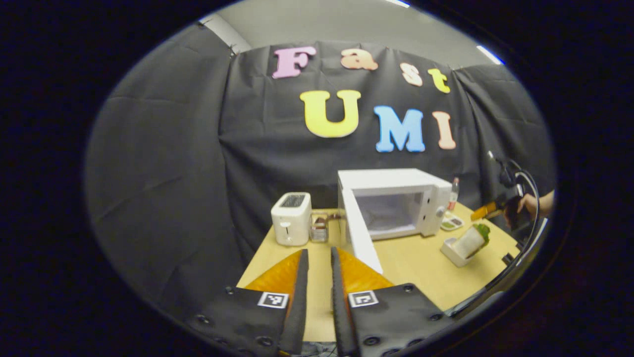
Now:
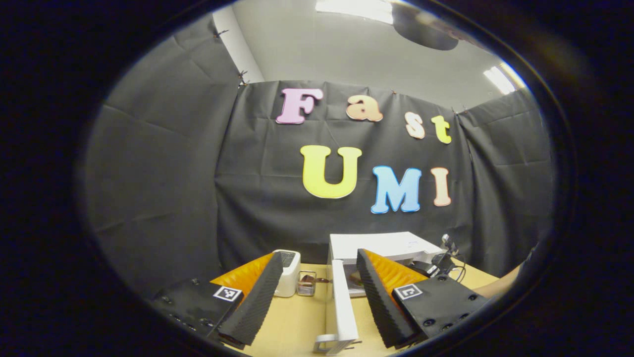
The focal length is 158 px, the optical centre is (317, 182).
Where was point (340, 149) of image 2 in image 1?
[338, 93]
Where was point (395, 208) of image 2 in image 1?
[400, 147]
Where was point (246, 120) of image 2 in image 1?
[243, 80]
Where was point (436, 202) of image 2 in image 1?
[441, 144]
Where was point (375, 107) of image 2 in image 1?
[369, 58]
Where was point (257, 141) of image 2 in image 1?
[256, 95]
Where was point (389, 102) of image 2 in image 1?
[383, 55]
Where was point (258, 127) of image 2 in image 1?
[256, 84]
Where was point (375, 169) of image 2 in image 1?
[376, 109]
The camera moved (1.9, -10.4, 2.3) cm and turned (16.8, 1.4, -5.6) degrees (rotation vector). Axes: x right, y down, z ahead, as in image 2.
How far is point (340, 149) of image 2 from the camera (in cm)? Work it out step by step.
Same point in image 1: (338, 93)
Lens distortion: too large to triangulate
Depth by eye ≈ 91.7 cm
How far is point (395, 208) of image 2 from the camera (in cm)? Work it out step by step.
Same point in image 1: (400, 147)
Lens distortion: too large to triangulate
Depth by eye ≈ 88.6 cm
